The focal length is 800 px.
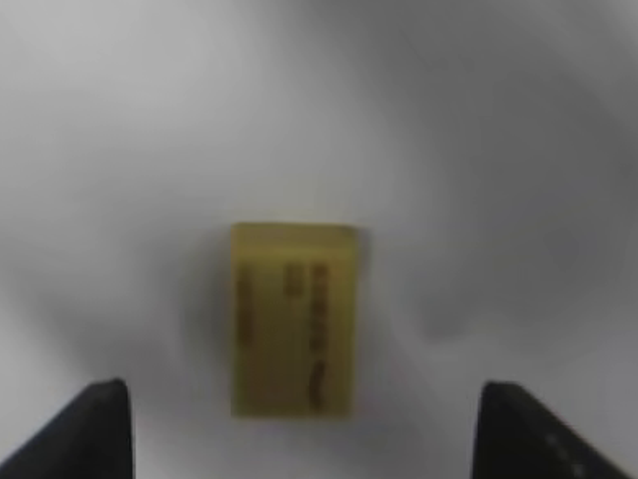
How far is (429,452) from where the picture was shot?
6.21 inches

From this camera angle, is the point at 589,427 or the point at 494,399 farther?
the point at 589,427

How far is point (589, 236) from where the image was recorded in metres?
0.14

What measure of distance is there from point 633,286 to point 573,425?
0.098 feet

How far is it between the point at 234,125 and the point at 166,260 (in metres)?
0.03

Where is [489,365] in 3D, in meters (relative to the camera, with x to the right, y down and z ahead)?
(0.032, 0.023, 0.151)

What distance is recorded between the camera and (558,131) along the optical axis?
136mm

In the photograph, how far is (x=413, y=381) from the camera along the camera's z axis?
152mm

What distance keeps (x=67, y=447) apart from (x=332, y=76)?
7.0cm

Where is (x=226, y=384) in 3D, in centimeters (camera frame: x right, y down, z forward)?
(-1.7, 2.7, 15.0)

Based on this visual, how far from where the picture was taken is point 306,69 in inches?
5.12

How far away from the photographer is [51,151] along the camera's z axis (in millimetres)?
133

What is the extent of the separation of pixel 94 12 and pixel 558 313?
0.313ft

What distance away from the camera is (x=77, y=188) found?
135 mm

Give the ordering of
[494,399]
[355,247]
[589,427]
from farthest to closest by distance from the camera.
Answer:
[589,427] → [355,247] → [494,399]

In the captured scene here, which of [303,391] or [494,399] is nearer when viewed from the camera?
[494,399]

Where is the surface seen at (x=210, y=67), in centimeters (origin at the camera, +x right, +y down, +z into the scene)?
(-1.8, -2.8, 12.9)

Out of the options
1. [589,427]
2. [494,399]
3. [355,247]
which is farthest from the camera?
[589,427]

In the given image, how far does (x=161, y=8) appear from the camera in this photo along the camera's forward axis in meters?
0.13

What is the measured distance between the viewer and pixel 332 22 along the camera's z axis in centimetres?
12.8

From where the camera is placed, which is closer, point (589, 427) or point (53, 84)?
point (53, 84)

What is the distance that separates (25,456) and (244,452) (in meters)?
0.07

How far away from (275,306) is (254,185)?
0.069 feet
